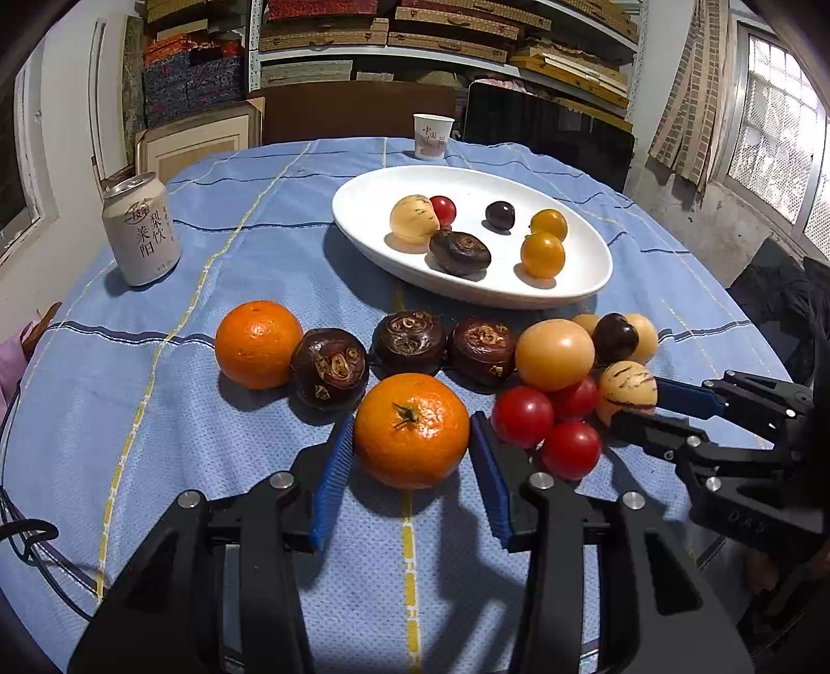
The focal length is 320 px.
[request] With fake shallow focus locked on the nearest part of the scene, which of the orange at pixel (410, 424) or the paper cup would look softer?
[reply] The paper cup.
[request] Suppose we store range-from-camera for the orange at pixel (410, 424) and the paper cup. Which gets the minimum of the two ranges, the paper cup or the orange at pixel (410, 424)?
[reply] The orange.
